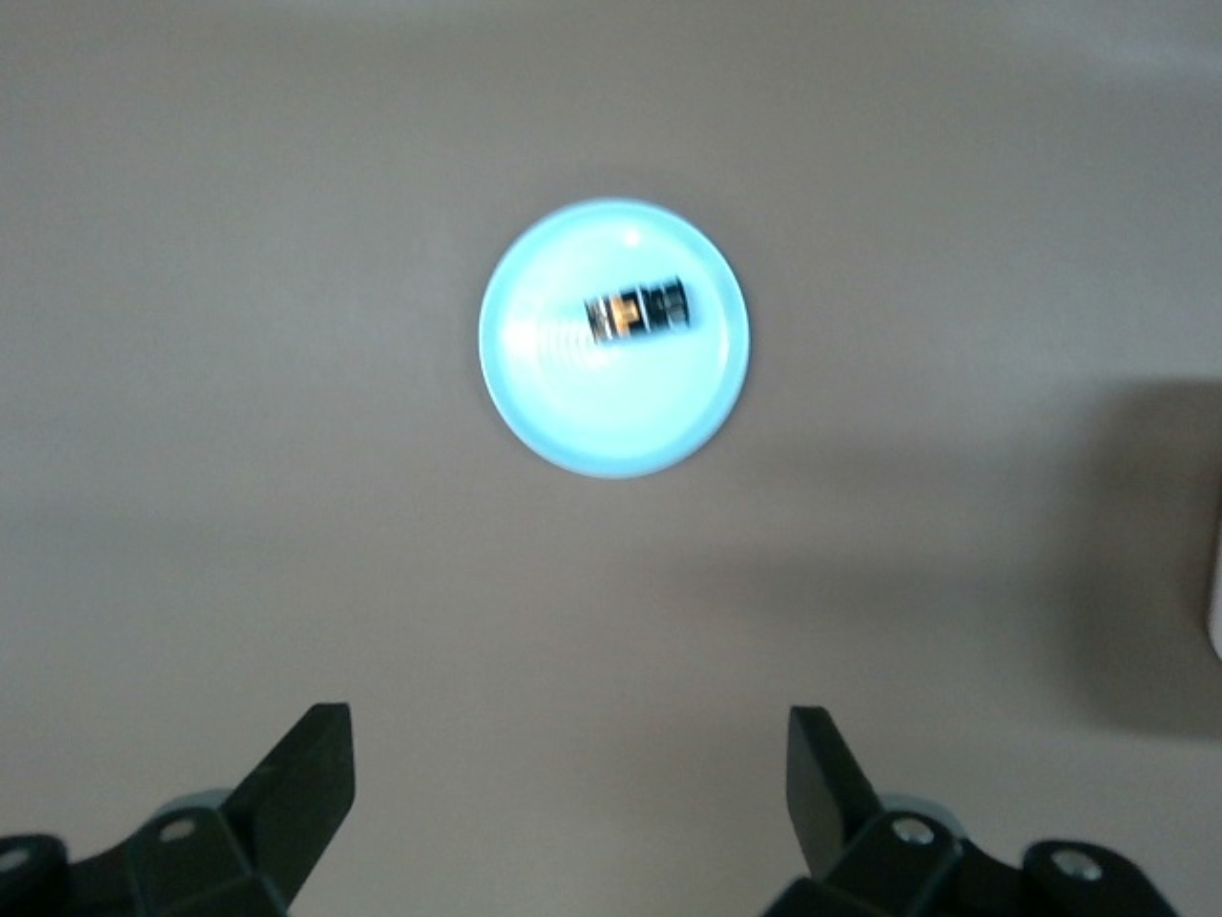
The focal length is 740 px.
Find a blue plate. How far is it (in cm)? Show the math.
Location: (621, 409)
Edges: (613, 199), (613, 476)
Apparent size = 476 - 199 = 277 px
True size: about 18.8 cm
Distance = focal length * true size / apparent size = 740 * 18.8 / 277 = 50.2 cm
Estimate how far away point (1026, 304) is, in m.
0.50
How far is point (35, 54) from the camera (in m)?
0.53
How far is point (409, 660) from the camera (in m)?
0.56
